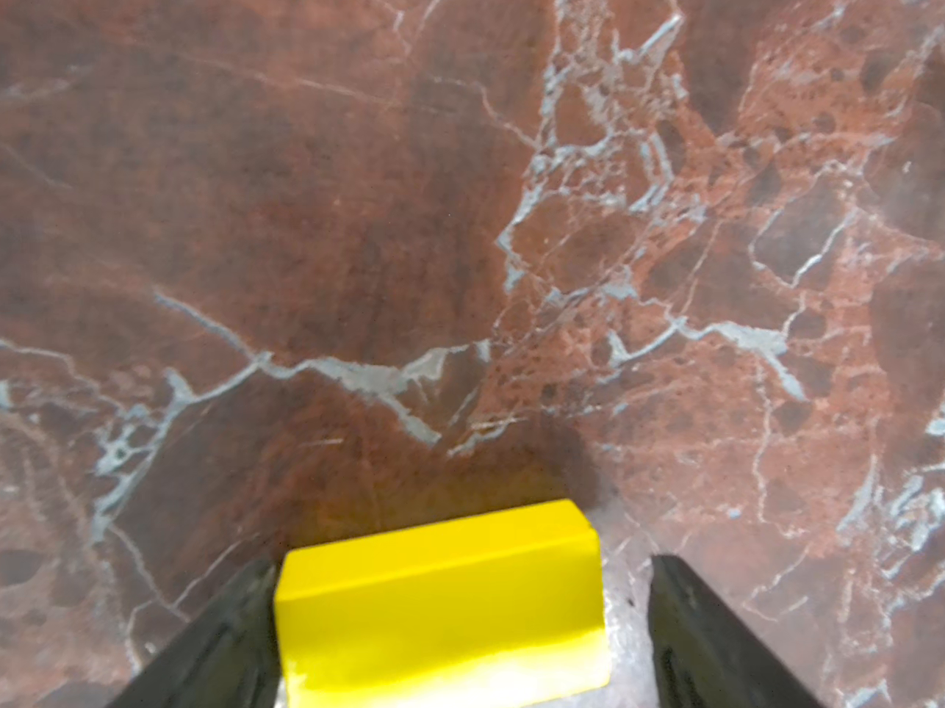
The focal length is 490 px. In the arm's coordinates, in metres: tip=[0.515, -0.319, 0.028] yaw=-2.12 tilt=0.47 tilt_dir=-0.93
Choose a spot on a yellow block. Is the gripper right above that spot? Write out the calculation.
Yellow block: pixel (439, 623)
Going straight down, the gripper lands at: (462, 583)
Gap right in the image ≈ -0.005 m
Gap up in the image ≈ -0.001 m
Image right, in the arm's axes = (cos(yaw), sin(yaw)) = (cos(-2.12), sin(-2.12)) = (-0.522, -0.853)
Image up, in the arm's axes = (-sin(yaw), cos(yaw)) = (0.853, -0.522)
Move = gap right · image right + gap up · image up = -0.005 · (-0.522, -0.853) + (-0.001) · (0.853, -0.522) = (0.002, 0.005) m
New position = tip + move = (0.515, -0.319) + (0.002, 0.005) = (0.517, -0.314) m
Length of the move = √(0.002² + 0.005²) = 0.005 m
Lined up (within 0.02 m)? 0.005 < 0.02, so yes
